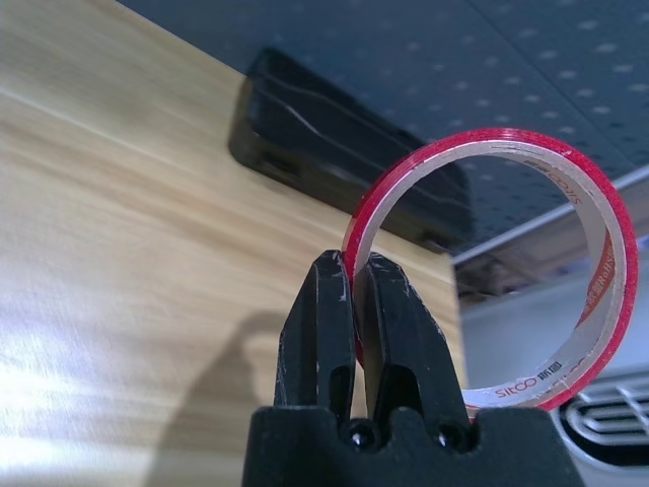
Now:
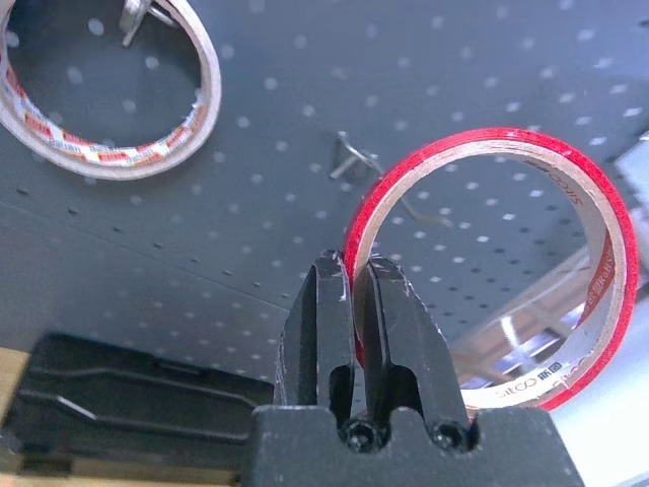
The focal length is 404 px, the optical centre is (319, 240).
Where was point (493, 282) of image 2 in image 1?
out of view
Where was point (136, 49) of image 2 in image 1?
out of view
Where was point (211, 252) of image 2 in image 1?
out of view
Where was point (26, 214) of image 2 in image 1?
out of view
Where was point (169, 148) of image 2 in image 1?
out of view
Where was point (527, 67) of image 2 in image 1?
out of view
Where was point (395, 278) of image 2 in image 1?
on the gripper
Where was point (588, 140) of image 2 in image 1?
out of view
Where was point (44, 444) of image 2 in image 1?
[280, 140]
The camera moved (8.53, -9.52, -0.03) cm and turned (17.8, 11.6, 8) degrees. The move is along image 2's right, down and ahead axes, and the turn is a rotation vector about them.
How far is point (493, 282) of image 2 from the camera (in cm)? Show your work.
Same point in image 1: out of view, so can't triangulate
Depth by eye ~ 33.6 cm
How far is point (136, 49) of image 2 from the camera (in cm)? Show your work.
Same point in image 1: out of view, so can't triangulate
Depth by eye ~ 17.5 cm
